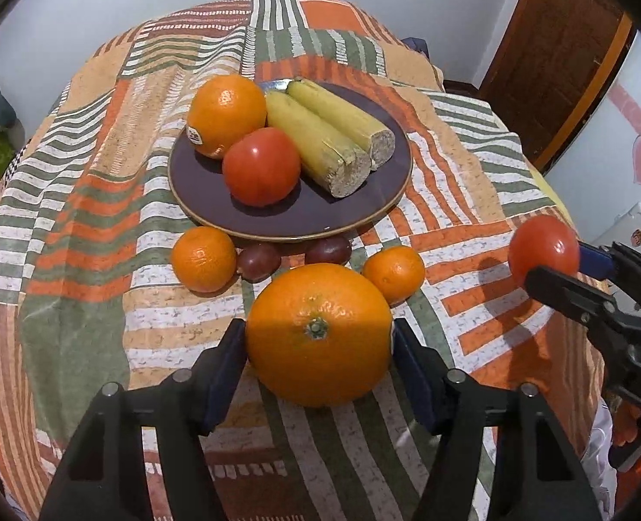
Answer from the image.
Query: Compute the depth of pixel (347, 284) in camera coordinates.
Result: 10.2 cm.
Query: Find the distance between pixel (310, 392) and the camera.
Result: 8.9 cm.
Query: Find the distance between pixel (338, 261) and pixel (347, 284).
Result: 4.7 cm.
